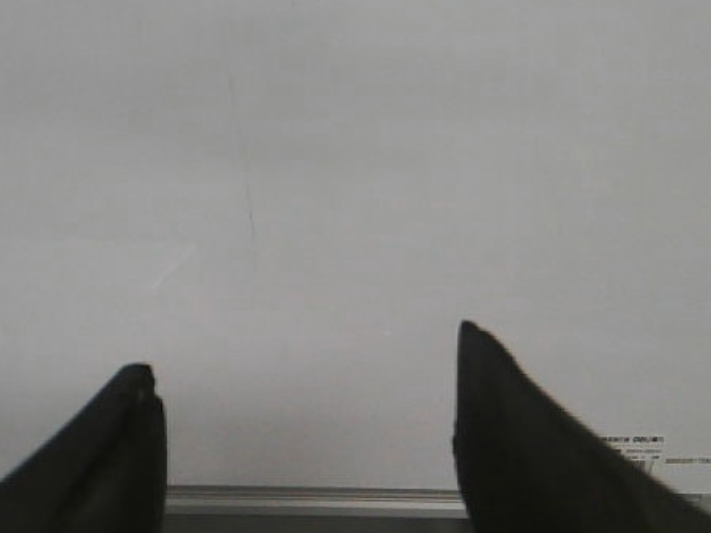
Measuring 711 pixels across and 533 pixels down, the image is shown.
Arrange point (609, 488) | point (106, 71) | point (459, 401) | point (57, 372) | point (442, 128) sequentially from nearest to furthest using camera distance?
point (609, 488)
point (459, 401)
point (106, 71)
point (442, 128)
point (57, 372)

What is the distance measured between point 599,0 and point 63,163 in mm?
210

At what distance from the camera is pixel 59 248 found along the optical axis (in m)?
0.319

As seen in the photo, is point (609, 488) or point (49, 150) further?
point (49, 150)

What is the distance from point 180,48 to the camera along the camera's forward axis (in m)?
0.277

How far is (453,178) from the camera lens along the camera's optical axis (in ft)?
1.027

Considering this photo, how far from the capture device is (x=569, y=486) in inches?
3.19

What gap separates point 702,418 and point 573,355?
0.251ft

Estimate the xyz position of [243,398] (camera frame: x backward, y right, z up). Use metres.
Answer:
(-0.367, -0.053, -0.061)

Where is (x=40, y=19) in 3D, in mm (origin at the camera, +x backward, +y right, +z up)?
(-269, -114, 89)

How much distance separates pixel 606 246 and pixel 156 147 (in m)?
0.189

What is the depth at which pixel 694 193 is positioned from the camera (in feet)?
1.060

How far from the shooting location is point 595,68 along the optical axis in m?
0.292

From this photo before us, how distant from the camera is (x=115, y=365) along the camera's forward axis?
35.3cm

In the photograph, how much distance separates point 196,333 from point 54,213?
81mm

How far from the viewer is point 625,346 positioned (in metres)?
0.363

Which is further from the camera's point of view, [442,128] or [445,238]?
[445,238]

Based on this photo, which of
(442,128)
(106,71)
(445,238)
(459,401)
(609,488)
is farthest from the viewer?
(445,238)

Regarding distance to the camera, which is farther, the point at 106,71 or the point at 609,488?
the point at 106,71

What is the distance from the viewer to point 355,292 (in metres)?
0.339

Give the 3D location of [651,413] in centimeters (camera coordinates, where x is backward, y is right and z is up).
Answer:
(-38.6, 13.8, -6.8)

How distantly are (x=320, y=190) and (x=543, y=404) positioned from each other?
0.222 metres

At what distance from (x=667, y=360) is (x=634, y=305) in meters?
0.037
